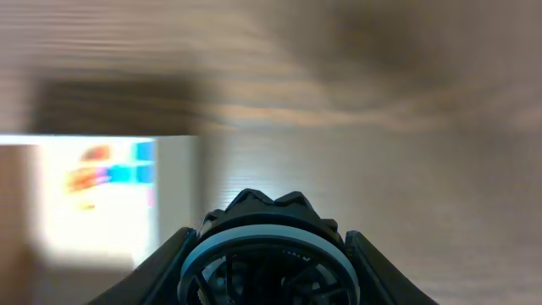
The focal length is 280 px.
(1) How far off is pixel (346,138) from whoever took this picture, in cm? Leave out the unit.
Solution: 26.2
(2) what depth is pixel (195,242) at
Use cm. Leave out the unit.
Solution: 8.2
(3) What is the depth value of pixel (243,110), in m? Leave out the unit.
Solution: 0.267
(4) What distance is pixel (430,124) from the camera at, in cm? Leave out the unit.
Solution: 25.6
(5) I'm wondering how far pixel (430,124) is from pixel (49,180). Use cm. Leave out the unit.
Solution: 38.7
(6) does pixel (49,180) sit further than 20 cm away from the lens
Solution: yes
